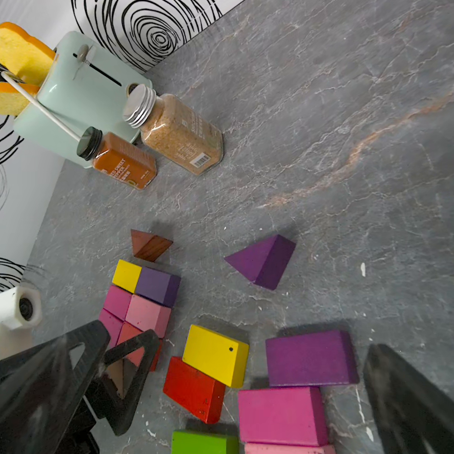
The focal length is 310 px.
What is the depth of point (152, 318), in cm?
32.9
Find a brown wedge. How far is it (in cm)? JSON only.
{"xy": [149, 244], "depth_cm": 36.4}
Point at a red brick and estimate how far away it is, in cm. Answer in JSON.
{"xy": [194, 389], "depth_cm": 25.9}
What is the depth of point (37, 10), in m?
0.63
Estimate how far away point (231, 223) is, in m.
0.32
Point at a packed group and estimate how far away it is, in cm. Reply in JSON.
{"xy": [141, 301], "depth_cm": 35.4}
